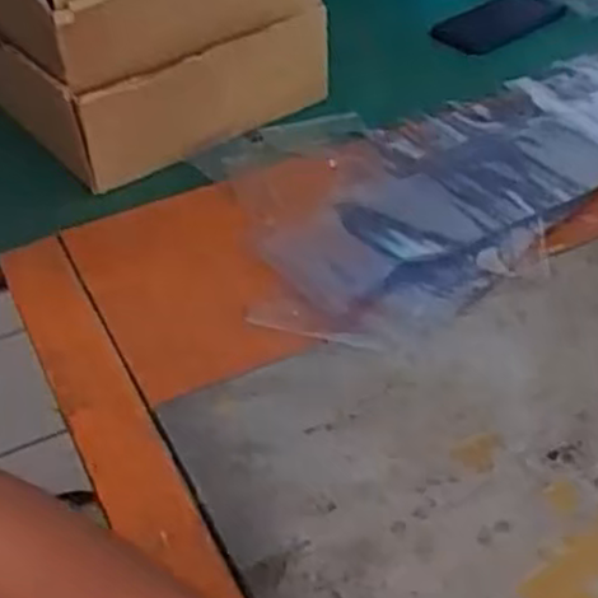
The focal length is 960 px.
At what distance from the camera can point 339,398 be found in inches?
25.06

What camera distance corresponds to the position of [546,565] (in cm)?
53.0

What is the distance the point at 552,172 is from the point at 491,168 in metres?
0.05

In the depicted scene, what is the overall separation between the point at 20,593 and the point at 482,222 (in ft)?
1.48

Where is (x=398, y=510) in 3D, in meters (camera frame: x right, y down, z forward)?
(0.059, 0.124, 0.566)

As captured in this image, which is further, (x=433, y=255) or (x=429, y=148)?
(x=429, y=148)

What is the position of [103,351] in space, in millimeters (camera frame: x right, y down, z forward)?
(-138, 37, 684)

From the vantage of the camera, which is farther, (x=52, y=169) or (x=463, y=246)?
(x=52, y=169)

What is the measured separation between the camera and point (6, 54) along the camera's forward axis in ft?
2.92

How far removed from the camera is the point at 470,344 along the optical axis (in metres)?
0.67

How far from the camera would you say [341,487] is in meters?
0.58

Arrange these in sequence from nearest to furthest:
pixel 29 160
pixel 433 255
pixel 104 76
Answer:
pixel 433 255 < pixel 104 76 < pixel 29 160

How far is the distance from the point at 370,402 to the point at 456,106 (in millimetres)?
429

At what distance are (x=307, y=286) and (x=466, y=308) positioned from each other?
0.12m

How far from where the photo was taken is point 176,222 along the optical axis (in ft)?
2.65

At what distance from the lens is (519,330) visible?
680 millimetres

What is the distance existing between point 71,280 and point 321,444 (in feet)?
0.88

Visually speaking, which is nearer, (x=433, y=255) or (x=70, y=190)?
(x=433, y=255)

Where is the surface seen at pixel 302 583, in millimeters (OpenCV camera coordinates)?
(2, 156, 531)

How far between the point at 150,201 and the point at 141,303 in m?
0.15

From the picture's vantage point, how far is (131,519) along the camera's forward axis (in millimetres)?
581

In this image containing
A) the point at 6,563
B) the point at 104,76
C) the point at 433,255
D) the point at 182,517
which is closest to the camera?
the point at 6,563

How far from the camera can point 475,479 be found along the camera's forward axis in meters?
0.58
